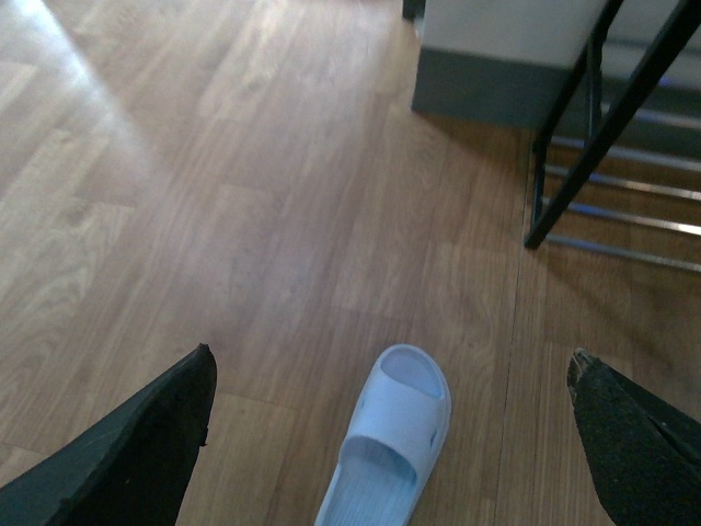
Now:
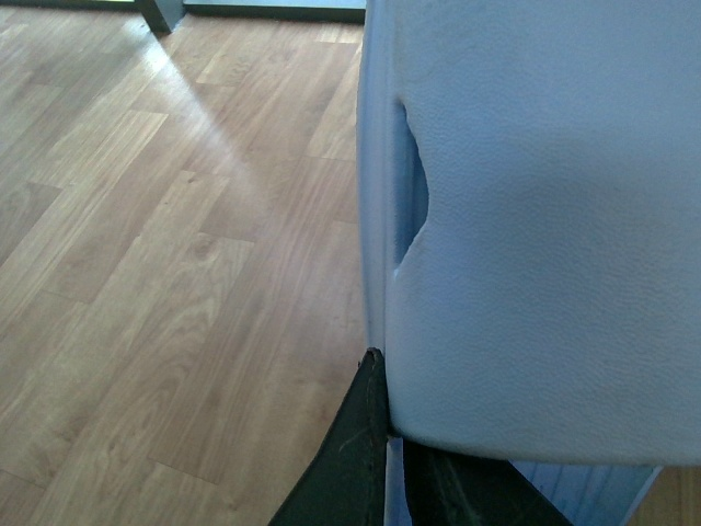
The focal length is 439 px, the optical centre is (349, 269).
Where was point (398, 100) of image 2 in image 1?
moved
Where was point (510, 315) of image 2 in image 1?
moved
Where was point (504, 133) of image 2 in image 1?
out of view
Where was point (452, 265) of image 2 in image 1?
moved
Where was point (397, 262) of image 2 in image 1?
moved
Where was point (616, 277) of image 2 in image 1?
out of view
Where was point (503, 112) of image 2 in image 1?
out of view
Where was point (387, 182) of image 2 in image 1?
moved
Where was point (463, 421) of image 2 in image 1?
moved
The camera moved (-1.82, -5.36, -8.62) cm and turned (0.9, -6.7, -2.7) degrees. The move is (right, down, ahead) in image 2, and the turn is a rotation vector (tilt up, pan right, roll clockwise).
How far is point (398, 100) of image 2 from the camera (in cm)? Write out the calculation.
Match in image 1: it moved, so can't triangulate
Estimated depth ≈ 7.5 cm
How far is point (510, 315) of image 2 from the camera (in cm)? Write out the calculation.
Match in image 1: it moved, so can't triangulate
Estimated depth ≈ 6.4 cm
